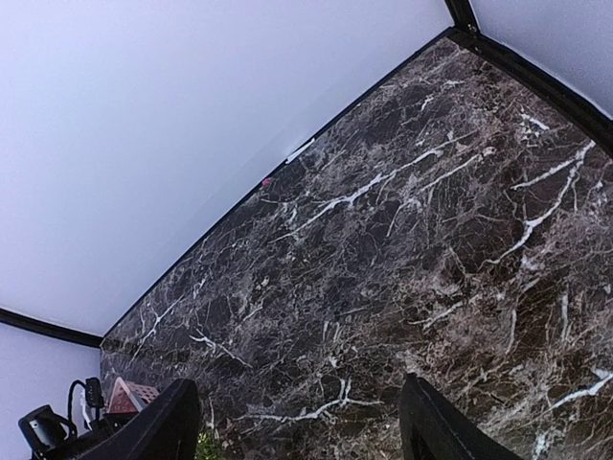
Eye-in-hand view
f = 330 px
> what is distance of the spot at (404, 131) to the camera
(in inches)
around 16.3 inches
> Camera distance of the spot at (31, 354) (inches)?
around 25.3 inches
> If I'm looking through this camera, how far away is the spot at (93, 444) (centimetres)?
around 37.6 centimetres
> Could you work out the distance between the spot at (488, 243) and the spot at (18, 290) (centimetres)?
around 94.7 centimetres
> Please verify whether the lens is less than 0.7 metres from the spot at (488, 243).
yes
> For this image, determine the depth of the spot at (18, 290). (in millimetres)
around 600 millimetres
